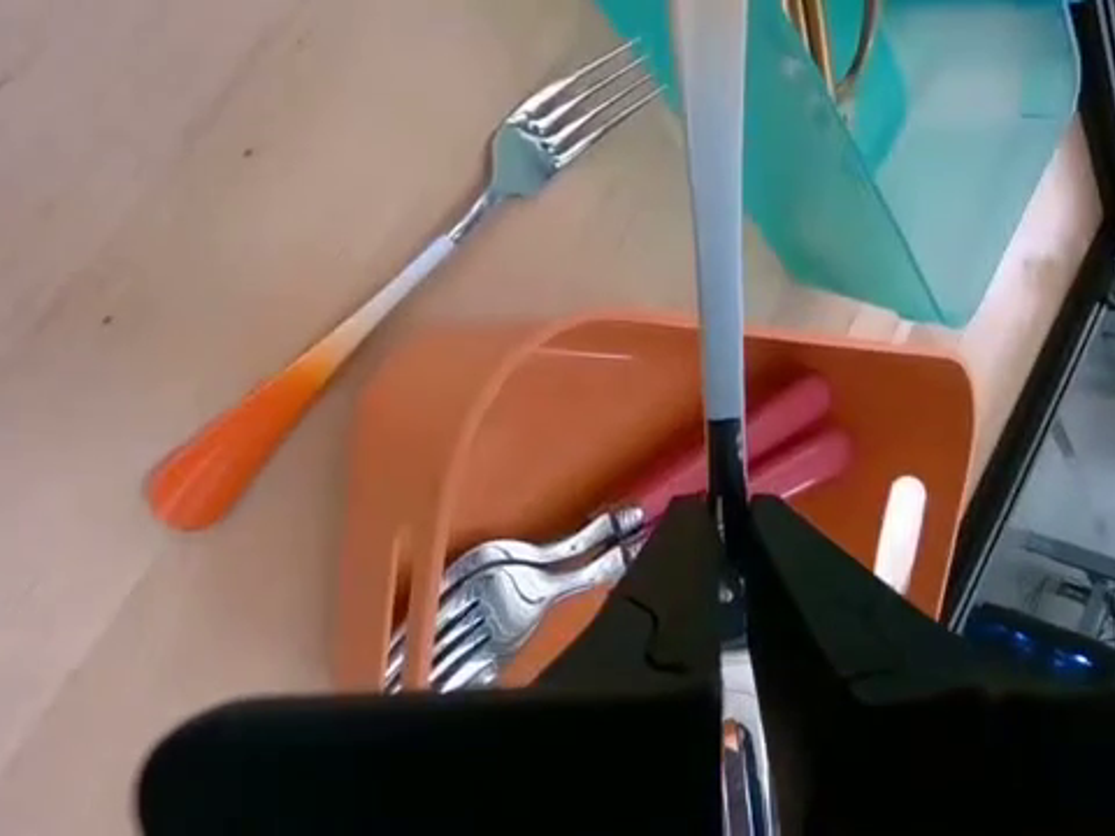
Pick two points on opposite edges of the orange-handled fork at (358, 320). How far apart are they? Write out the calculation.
Physical size ≈ 18.0 cm
Endpoints: (158, 516), (631, 56)
Size in the image = √((631 - 158)² + (516 - 56)²) = 660 px
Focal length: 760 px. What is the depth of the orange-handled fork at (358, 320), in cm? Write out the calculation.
Distance = focal length · physical size / size in the image = 760 · 18.0 / 660 = 20.7 cm
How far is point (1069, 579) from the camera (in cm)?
301.9
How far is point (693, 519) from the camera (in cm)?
9.5
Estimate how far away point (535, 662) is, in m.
0.25
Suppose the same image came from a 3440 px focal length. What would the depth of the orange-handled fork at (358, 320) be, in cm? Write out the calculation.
Distance = focal length · physical size / size in the image = 3440 · 18.0 / 660 = 93.8 cm
